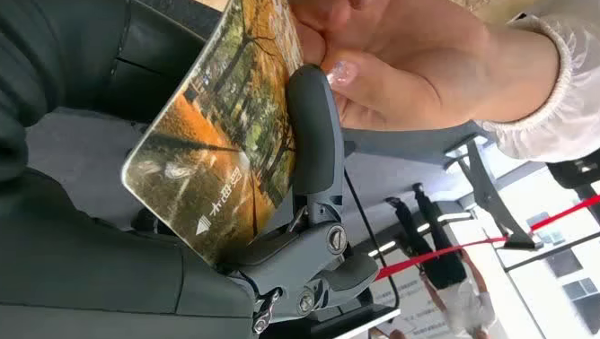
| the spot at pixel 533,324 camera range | 5056 millimetres |
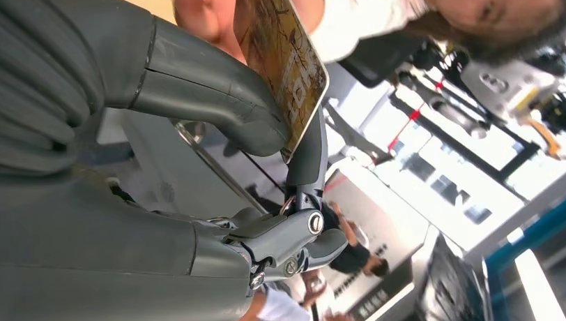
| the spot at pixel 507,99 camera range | 1445 millimetres |
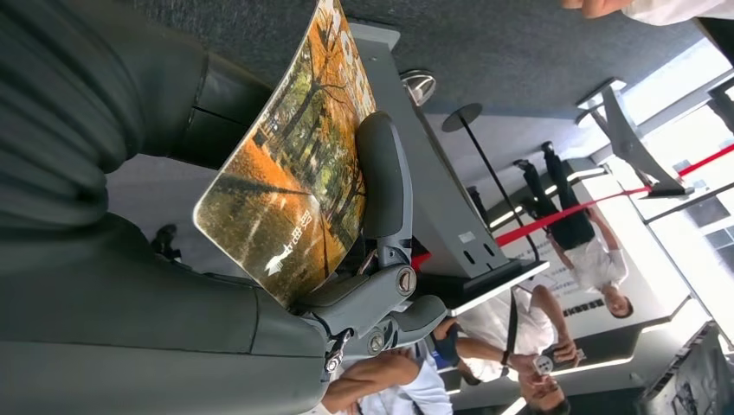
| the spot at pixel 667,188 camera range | 2703 millimetres |
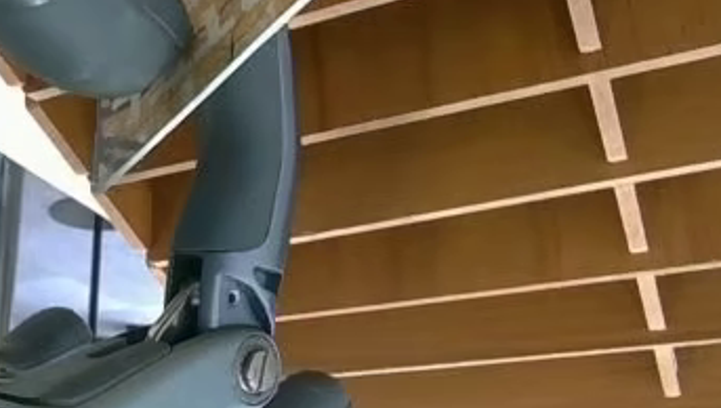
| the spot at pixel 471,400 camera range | 231 millimetres |
